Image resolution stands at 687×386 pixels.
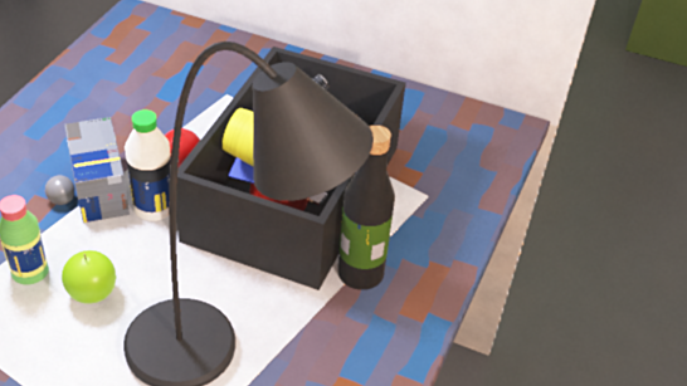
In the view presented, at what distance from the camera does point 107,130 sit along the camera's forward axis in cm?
125.9

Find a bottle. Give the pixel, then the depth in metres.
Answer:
[149,167], 1.179 metres

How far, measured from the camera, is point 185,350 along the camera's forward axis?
1.07 meters

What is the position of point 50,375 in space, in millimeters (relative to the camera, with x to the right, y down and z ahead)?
(-339, 211, 1054)

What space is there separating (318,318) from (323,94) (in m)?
0.41

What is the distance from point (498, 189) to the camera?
1.33 meters

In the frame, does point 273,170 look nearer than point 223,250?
Yes

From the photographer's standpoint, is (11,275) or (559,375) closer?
(11,275)

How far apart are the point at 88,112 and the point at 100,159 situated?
21.1cm

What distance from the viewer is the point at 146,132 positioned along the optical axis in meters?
1.16

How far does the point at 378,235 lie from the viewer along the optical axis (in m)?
1.12

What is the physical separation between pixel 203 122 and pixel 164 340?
423 mm

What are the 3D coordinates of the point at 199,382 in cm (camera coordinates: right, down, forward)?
(-16.4, 21.6, 104.6)

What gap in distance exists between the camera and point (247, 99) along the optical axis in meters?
1.28

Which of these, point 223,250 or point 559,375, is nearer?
point 223,250

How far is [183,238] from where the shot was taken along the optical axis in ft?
3.97

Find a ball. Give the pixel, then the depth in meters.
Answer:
(59, 190), 1.230 meters

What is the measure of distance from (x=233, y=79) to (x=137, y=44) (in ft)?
0.61

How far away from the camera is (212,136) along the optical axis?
47.08 inches

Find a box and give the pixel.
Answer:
[97, 170]
